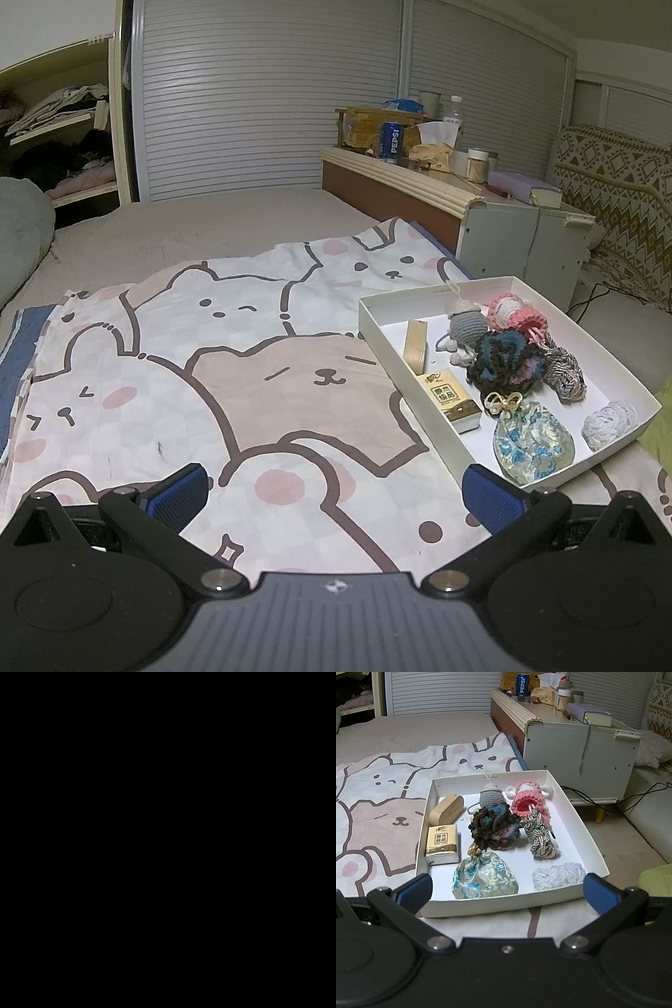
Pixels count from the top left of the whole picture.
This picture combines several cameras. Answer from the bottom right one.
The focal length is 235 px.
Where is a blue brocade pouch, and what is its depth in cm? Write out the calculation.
Position in the image: (484, 877)
Edge pixels: (453, 873), (509, 868)
Size in pixels = sqrt((509 - 453)^2 + (873 - 868)^2) = 56 px
Physical size: about 8.1 cm
Depth = focal length * physical size / size in pixels = 235 * 8.1 / 56 = 34.0 cm
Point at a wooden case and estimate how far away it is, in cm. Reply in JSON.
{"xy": [446, 809], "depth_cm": 42.3}
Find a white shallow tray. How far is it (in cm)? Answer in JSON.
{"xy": [571, 811], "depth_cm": 42.6}
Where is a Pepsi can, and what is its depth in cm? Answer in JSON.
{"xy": [522, 686], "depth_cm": 91.4}
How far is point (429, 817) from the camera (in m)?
0.41
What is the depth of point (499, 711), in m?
0.93
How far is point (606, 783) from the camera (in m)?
0.74
